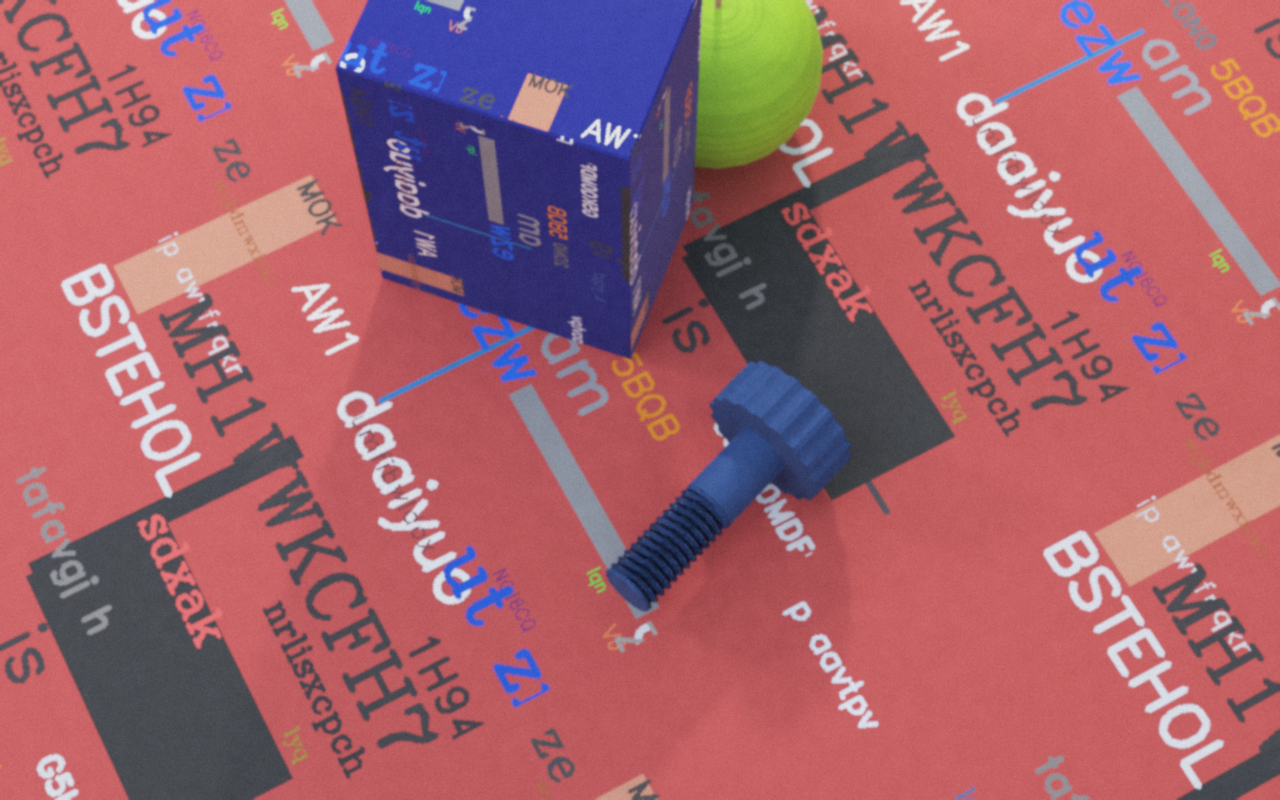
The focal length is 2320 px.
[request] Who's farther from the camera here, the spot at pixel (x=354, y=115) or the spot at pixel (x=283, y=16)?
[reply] I'd go with the spot at pixel (x=283, y=16).
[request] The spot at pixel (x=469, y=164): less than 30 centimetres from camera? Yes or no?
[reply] no
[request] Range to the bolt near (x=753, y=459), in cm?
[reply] It's 77.5 centimetres away.
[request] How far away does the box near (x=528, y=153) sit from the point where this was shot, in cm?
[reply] The camera is 71.3 centimetres from the box near (x=528, y=153).
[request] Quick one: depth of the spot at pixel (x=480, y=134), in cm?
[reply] I'd say 71.3 centimetres.
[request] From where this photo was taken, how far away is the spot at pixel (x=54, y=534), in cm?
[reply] Roughly 80.0 centimetres.
